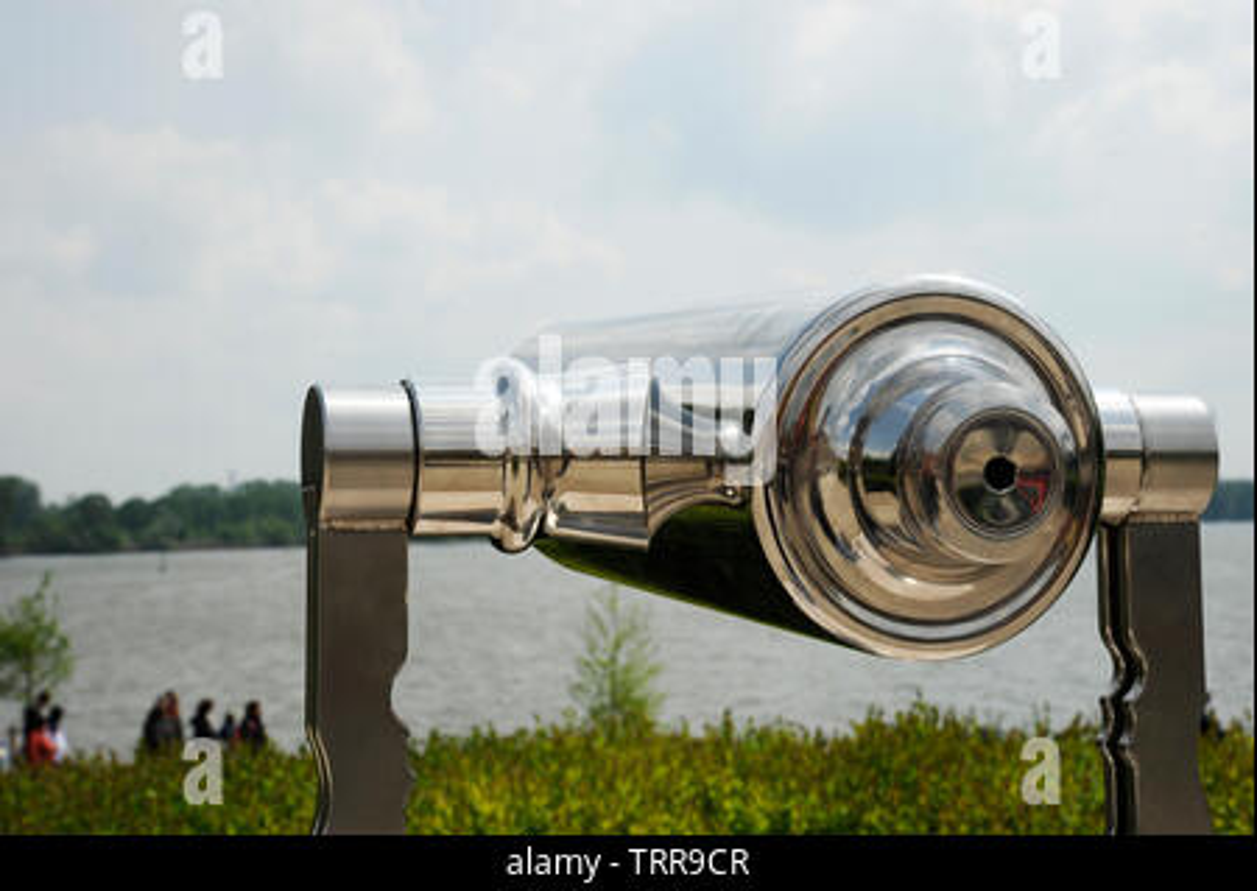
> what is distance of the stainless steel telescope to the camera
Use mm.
913 mm
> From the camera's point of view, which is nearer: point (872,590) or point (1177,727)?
point (872,590)
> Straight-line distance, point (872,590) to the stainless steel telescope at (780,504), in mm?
67 mm
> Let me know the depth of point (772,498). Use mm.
913 mm
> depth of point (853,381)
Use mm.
922 mm
